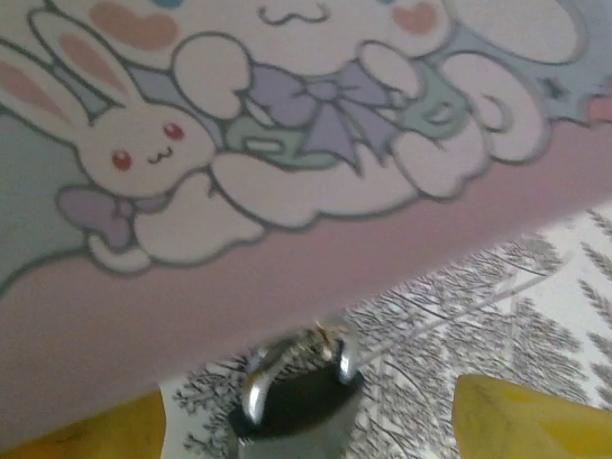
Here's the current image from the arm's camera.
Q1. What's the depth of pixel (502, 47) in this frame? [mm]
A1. approximately 76 mm

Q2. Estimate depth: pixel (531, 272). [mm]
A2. approximately 166 mm

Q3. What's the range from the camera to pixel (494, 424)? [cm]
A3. approximately 7.4 cm

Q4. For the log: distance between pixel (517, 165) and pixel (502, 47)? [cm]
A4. approximately 2.3 cm

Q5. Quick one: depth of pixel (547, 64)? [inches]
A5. approximately 3.1 in

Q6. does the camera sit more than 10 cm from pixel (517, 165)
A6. no

